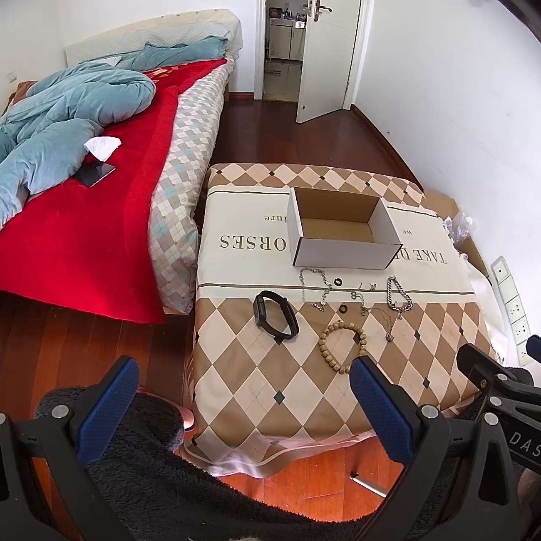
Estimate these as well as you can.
(1) The black smartwatch or the red blanket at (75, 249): which one is farther away from the camera?
Solution: The red blanket
(2) Along whichever side is longest, how long is the black smartwatch?
Solution: Around 7.9 cm
